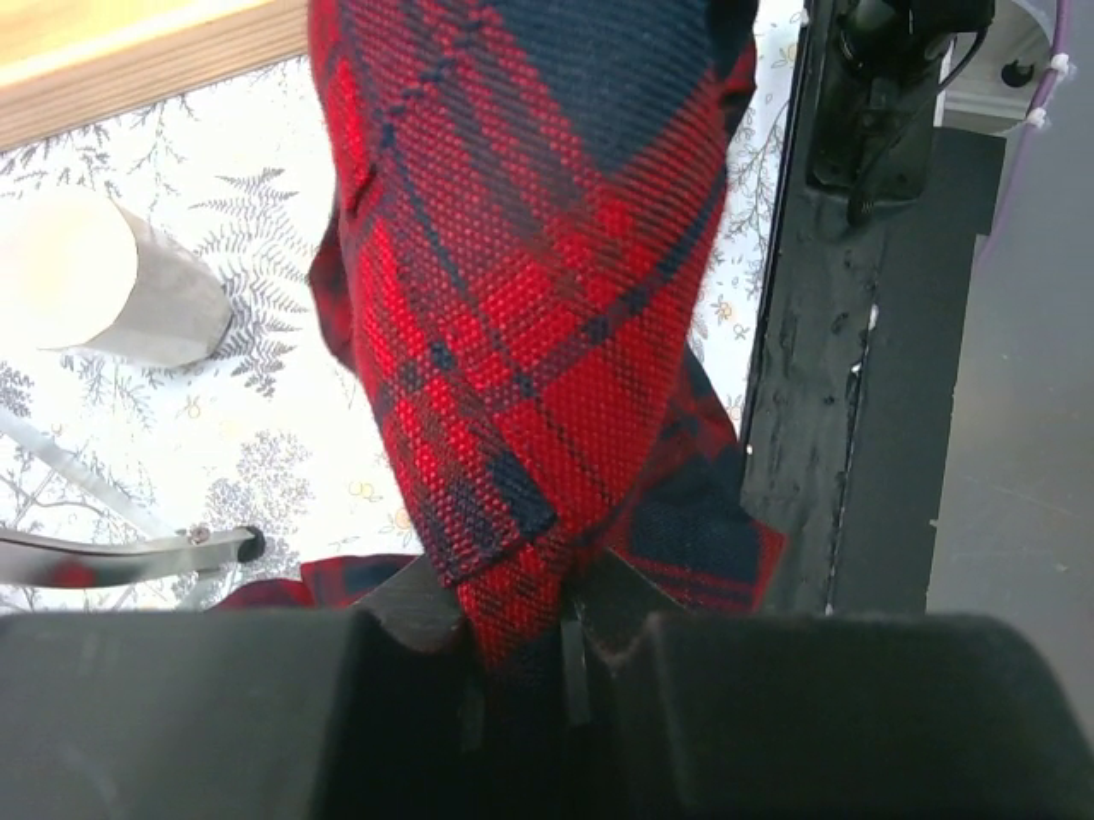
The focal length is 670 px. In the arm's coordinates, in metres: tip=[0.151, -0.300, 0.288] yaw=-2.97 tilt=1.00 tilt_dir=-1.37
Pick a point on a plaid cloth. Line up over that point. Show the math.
Plaid cloth: pixel (530, 146)
Where the gripper would land: (527, 497)
Offset right in the picture ≈ 0.004 m
Offset up in the picture ≈ 0.042 m
Picture right, in the arm's axes = (cos(yaw), sin(yaw)) = (cos(-2.97), sin(-2.97)) = (-0.985, -0.171)
Picture up, in the arm's axes = (-sin(yaw), cos(yaw)) = (0.171, -0.985)
Move = offset right * picture right + offset up * picture up = 0.004 * (-0.985, -0.171) + 0.042 * (0.171, -0.985) = (0.003, -0.042) m
Target = tip + move = (0.151, -0.300) + (0.003, -0.042) = (0.154, -0.342) m
Length of the move = sqrt(0.003^2 + (-0.042)^2) = 0.042 m
Lined up before the move (within 0.02 m)? 0.042 >= 0.02, so no
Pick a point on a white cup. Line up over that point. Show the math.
White cup: pixel (93, 281)
Where the gripper would land: (527, 497)
Offset right in the picture ≈ -0.227 m
Offset up in the picture ≈ 0.107 m
Picture right, in the arm's axes = (cos(yaw), sin(yaw)) = (cos(-2.97), sin(-2.97)) = (-0.985, -0.171)
Picture up, in the arm's axes = (-sin(yaw), cos(yaw)) = (0.171, -0.985)
Move = offset right * picture right + offset up * picture up = -0.227 * (-0.985, -0.171) + 0.107 * (0.171, -0.985) = (0.242, -0.067) m
Target = tip + move = (0.151, -0.300) + (0.242, -0.067) = (0.393, -0.367) m
Length of the move = sqrt(0.242^2 + (-0.067)^2) = 0.251 m
Lined up before the move (within 0.02 m)? 0.251 >= 0.02, so no
